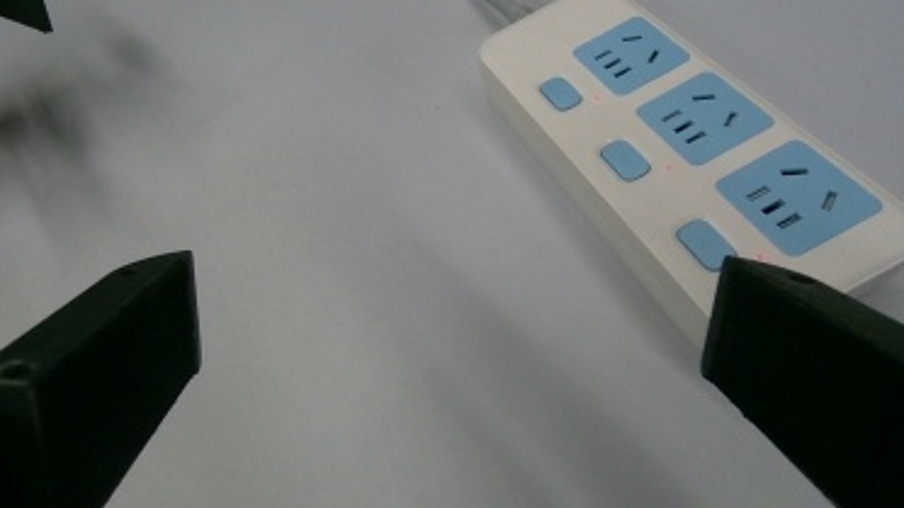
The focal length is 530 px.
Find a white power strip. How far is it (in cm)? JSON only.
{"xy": [698, 176], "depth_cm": 18.2}
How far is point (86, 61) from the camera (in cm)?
38.5
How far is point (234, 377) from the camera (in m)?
0.225
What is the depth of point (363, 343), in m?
0.215
